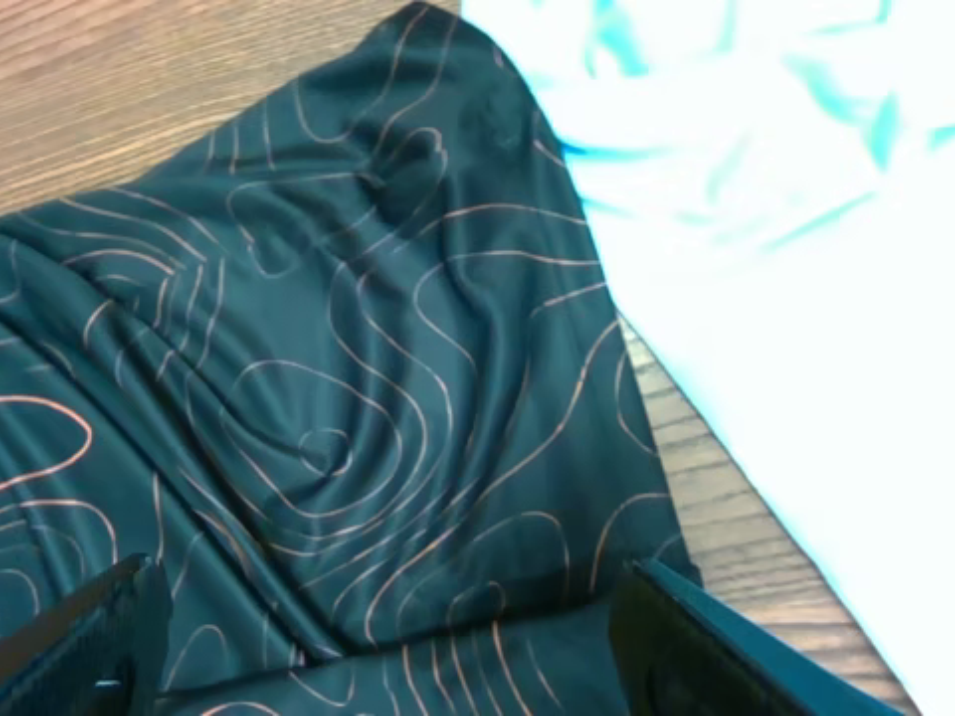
whats the distance to the light blue garment at (794, 132) from the gripper fingers Answer: Approximately 205 mm.
